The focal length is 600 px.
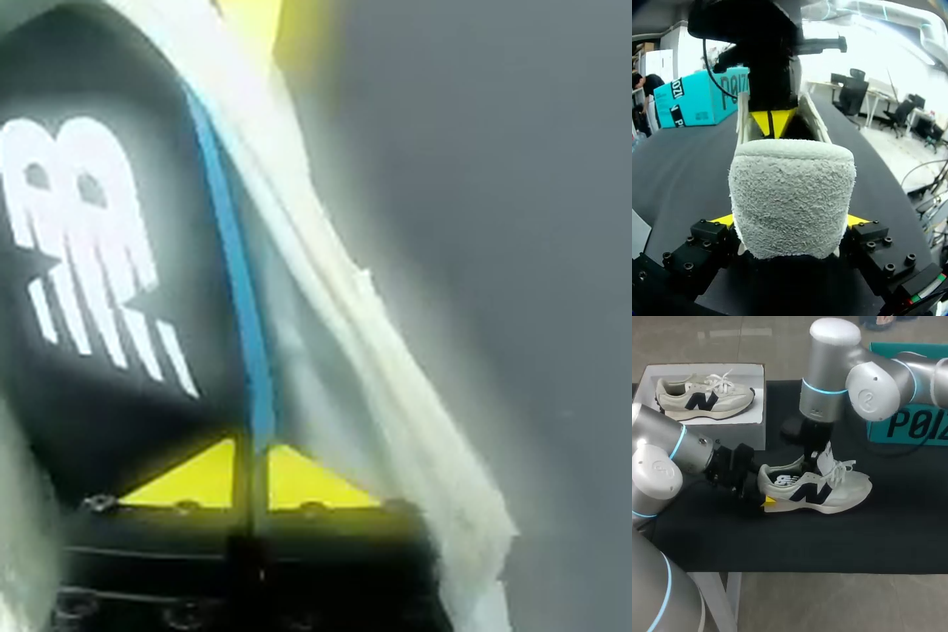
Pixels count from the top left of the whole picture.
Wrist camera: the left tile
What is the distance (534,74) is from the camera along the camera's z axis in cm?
16.2

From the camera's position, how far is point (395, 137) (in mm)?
166

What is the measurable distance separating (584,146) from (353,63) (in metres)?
0.07

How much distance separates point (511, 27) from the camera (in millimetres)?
161

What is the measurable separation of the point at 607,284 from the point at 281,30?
126 millimetres

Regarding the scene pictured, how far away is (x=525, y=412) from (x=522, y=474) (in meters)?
0.02

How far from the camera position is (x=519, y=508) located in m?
0.17

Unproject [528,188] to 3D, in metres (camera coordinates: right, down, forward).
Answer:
(0.063, -0.035, 0.165)

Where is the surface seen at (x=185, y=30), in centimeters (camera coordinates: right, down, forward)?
(-2.0, -4.5, 8.5)

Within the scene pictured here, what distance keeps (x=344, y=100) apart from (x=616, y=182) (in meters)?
0.09

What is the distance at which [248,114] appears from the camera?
94 millimetres

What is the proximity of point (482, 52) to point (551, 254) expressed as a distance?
63 mm

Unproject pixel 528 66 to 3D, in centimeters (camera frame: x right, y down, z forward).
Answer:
(6.6, -7.2, 16.1)

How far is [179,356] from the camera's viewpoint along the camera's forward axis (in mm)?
136

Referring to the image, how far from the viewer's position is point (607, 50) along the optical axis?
0.16 meters

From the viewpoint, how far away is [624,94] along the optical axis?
0.525 feet

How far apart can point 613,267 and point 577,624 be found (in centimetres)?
12.3

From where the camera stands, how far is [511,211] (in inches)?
6.54
